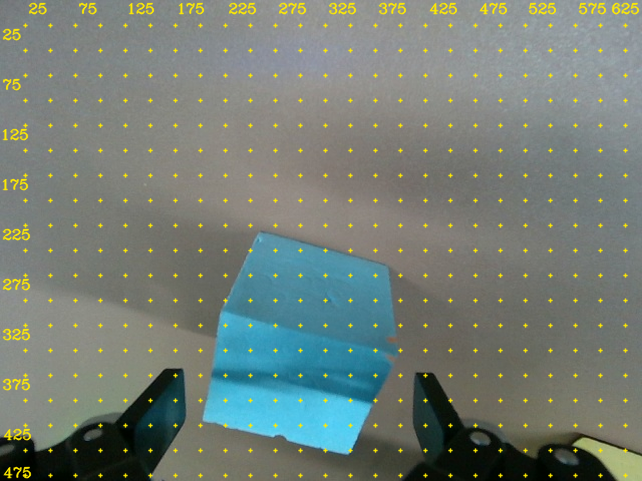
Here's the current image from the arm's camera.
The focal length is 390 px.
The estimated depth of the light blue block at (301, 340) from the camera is 0.130 m.
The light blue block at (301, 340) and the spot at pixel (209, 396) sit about 0.046 m from each other.
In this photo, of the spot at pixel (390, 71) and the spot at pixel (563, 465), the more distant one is the spot at pixel (390, 71).
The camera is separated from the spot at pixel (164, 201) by 0.173 m.
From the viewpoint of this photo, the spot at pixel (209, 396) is 0.146 m away.
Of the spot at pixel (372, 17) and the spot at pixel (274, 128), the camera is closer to the spot at pixel (372, 17).
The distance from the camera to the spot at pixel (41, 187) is 0.174 m.
